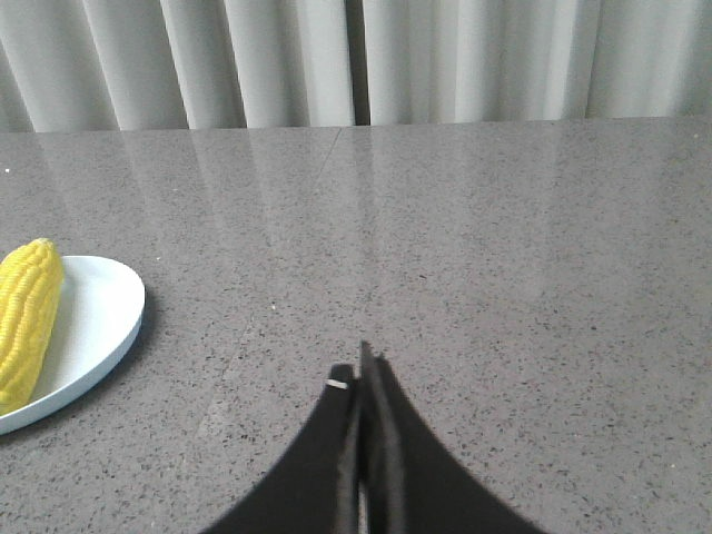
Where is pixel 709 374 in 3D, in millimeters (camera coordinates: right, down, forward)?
(208, 70, 322)

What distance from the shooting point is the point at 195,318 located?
404 millimetres

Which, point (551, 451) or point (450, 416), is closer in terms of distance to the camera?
point (551, 451)

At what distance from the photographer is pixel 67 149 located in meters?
0.747

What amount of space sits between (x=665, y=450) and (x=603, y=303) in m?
0.123

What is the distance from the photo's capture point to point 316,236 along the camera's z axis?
49.4 centimetres

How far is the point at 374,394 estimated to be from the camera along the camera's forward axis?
0.315 feet

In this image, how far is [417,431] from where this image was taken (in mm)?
85

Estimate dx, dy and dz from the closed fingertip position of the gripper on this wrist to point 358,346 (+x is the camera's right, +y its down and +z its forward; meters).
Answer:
(0.001, 0.030, 0.248)

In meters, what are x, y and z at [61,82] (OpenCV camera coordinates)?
(-0.416, -0.245, 0.791)

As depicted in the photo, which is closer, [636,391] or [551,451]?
[551,451]

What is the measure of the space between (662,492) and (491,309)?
0.505 ft

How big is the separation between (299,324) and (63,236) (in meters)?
0.287

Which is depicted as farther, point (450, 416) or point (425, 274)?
point (425, 274)

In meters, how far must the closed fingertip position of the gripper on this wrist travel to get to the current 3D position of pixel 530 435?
0.210

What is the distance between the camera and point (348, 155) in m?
0.658

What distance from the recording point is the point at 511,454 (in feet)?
0.935

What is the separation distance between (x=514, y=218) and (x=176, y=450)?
0.340 m

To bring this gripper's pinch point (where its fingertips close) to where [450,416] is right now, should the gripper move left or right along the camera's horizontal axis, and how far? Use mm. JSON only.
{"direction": "right", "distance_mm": 52}

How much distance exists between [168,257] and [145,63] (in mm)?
399

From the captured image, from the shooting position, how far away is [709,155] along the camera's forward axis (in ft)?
1.909

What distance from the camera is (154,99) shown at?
30.85 inches

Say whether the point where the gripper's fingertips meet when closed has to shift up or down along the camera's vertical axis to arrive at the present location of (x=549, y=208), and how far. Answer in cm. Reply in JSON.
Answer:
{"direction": "up", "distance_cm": 7.4}

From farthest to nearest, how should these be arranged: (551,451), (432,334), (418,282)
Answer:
(418,282) → (432,334) → (551,451)

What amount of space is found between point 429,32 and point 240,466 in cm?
58.0

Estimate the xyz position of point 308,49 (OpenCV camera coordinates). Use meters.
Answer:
(-0.057, -0.266, 0.715)

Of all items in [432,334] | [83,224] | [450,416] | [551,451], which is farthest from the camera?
[83,224]
